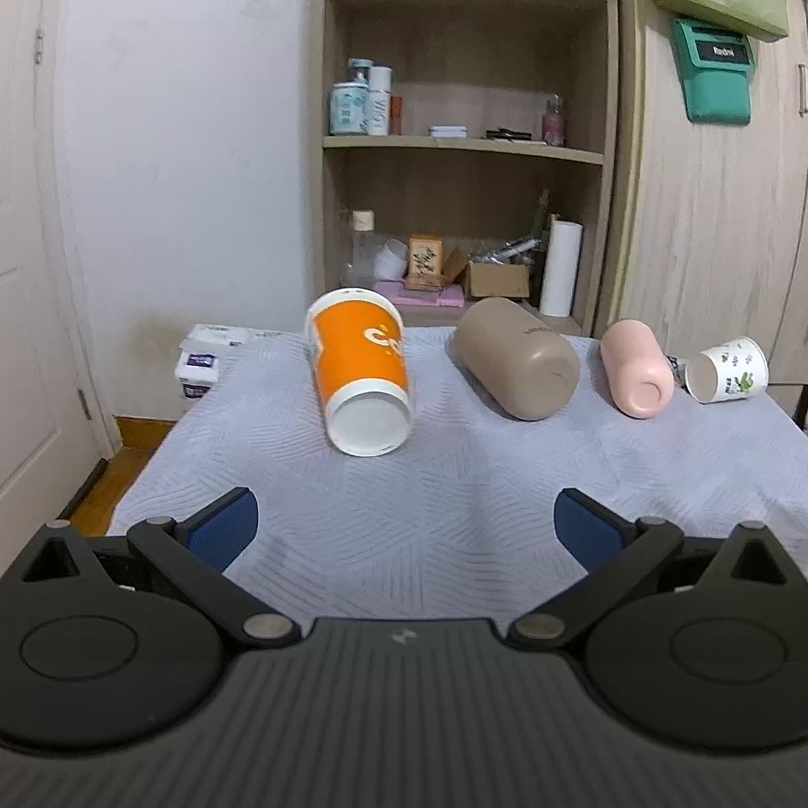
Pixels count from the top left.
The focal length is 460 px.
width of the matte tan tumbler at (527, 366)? approx. 0.068 m
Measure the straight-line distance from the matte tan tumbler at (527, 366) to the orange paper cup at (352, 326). approx. 0.135 m
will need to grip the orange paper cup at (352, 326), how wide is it approx. 0.064 m
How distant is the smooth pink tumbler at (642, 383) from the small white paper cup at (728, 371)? approx. 0.122 m
